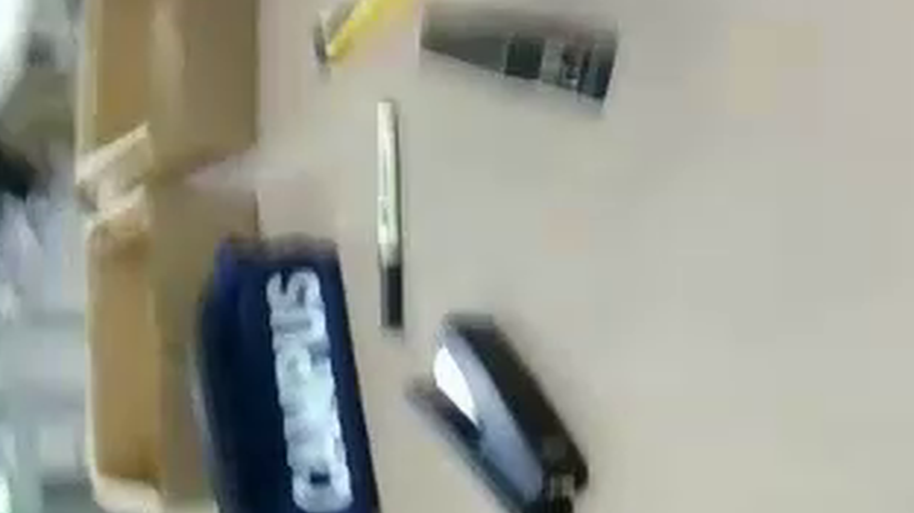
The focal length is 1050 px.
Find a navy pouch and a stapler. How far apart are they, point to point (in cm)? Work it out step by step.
Navy pouch: at (276, 370), depth ≈ 65.9 cm
Stapler: at (478, 394), depth ≈ 51.8 cm
Gap across the image ≈ 13.2 cm
Depth gap = 65.9 - 51.8 = 14.1 cm
Straight-line distance = √(gap across the image² + depth gap²) = √(13.2² + 14.1²) = 19.3 cm
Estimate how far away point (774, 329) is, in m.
0.405
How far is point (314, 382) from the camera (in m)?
0.657
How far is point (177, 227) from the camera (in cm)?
74.7
